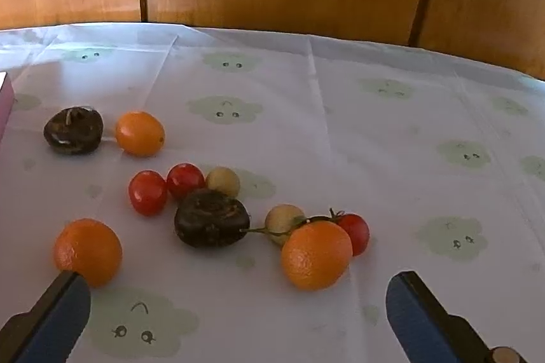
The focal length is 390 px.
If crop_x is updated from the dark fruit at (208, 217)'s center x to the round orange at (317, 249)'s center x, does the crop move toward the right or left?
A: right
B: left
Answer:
A
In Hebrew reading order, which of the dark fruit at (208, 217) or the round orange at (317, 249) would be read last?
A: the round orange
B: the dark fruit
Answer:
B
